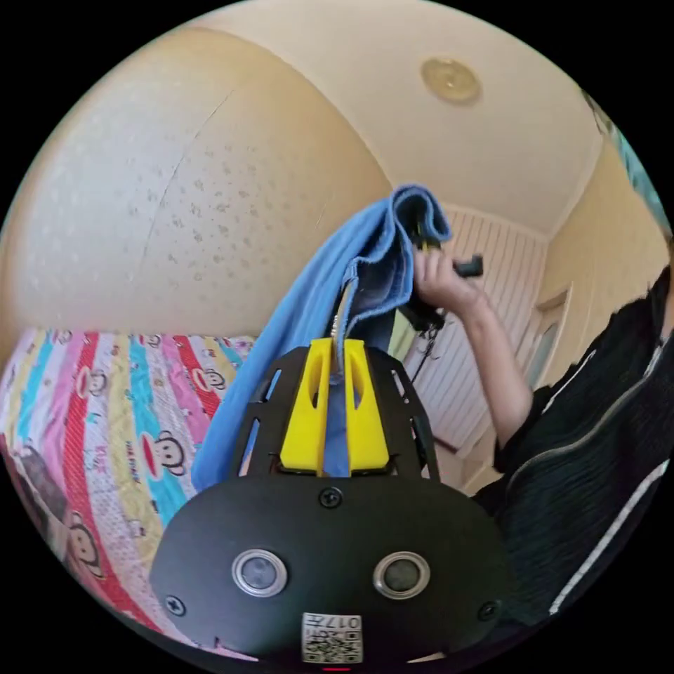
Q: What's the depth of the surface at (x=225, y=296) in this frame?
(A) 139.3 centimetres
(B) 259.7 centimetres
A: (A) 139.3 centimetres
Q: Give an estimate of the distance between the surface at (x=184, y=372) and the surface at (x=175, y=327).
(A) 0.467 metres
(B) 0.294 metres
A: (A) 0.467 metres
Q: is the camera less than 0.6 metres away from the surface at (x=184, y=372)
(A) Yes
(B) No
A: (B) No
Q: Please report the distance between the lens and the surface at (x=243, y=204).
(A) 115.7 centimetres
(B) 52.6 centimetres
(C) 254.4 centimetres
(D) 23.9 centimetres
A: (A) 115.7 centimetres
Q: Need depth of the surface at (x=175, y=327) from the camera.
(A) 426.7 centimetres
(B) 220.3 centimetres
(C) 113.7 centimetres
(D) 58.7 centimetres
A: (C) 113.7 centimetres
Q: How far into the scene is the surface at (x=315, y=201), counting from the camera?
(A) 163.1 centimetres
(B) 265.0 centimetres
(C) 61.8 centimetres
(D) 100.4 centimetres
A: (A) 163.1 centimetres
